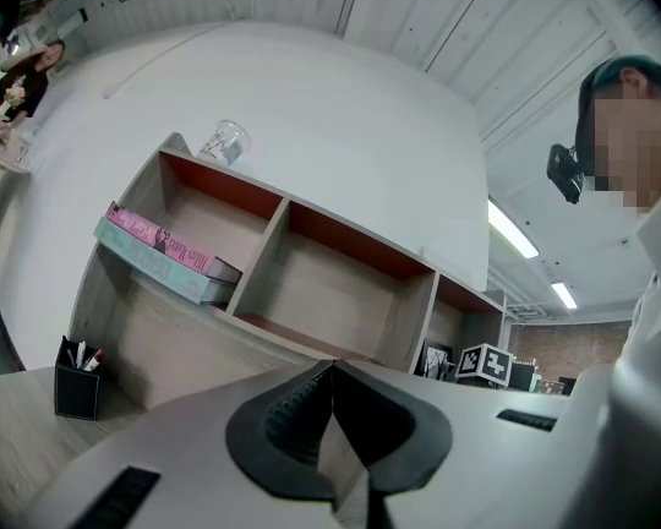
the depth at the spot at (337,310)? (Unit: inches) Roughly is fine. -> 15 in.
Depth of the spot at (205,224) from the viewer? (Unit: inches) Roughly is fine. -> 14 in.
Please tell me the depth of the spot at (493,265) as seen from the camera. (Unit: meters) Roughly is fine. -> 2.52 m.
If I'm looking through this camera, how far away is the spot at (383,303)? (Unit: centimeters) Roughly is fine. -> 41 cm.
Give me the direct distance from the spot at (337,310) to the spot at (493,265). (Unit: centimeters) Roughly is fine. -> 347 cm.
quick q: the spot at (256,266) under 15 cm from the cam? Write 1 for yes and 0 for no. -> 0
